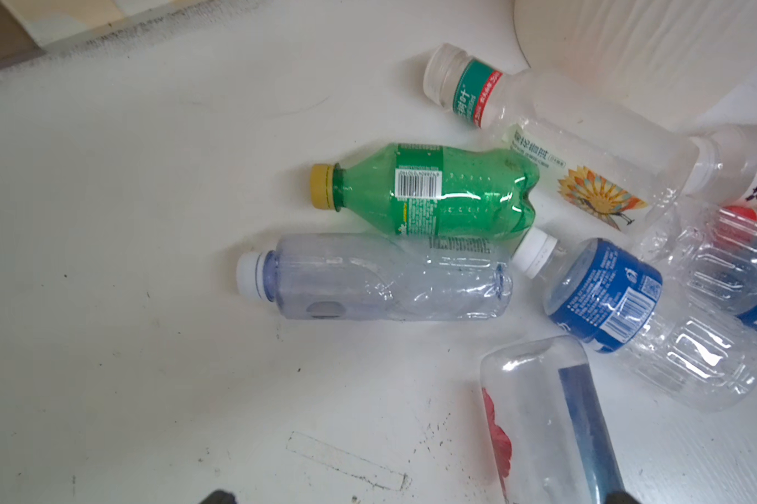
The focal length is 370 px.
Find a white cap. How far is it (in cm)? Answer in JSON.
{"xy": [538, 243], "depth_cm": 25.1}
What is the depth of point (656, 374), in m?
0.24
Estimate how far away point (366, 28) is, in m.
0.35
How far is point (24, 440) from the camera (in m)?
0.25
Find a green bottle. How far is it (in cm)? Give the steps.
Position in the image: (420, 188)
Endpoints: (311, 184), (527, 195)
Apparent span = sqrt((527 - 311)**2 + (195 - 184)**2) = 216 px
Actual span ~ 15.0 cm
Distance from the camera = focal length * actual span / apparent span = 370 * 15.0 / 216 = 25.7 cm
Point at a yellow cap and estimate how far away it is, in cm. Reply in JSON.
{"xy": [320, 182], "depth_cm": 25.9}
